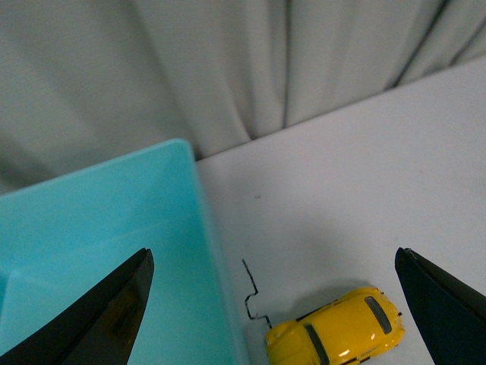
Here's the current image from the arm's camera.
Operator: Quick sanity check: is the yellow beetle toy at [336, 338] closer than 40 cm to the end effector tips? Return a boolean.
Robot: True
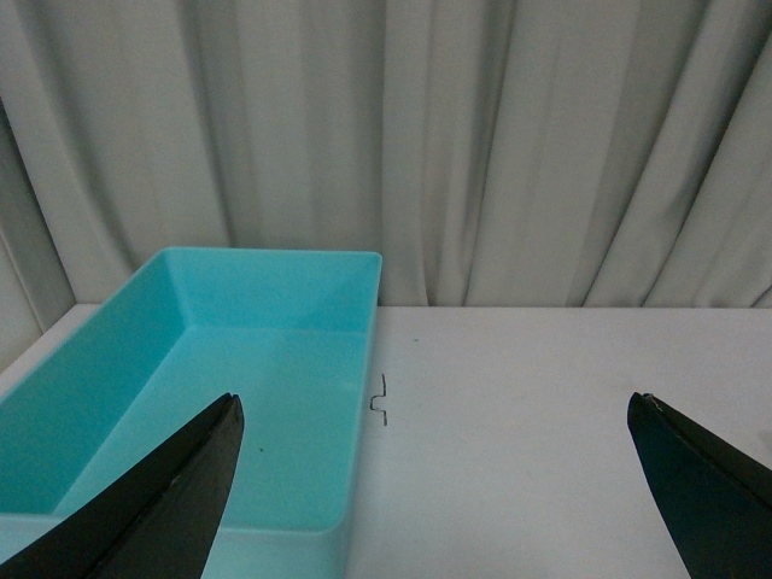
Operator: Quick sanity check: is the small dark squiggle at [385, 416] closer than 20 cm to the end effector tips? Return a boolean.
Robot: False
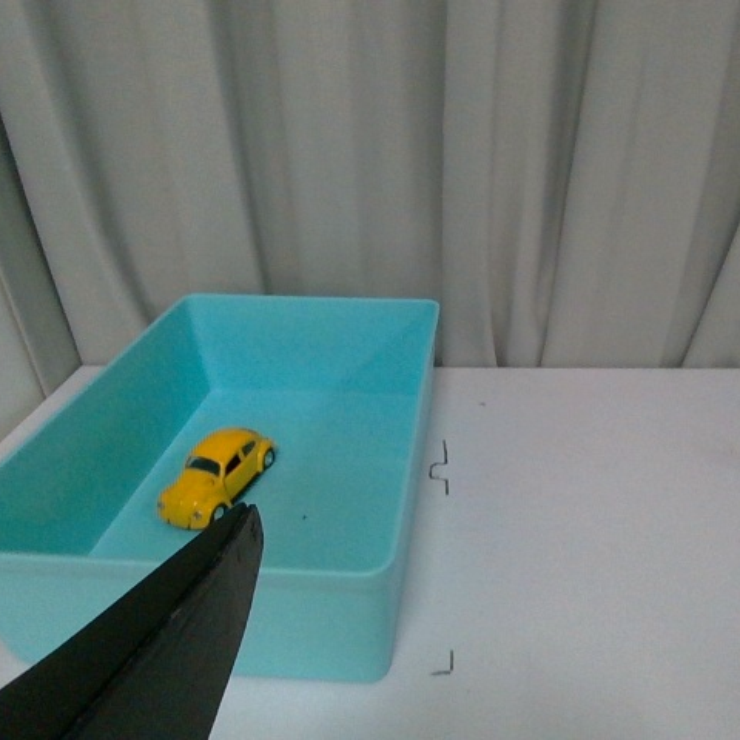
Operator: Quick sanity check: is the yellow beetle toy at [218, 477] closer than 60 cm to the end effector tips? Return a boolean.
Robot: True
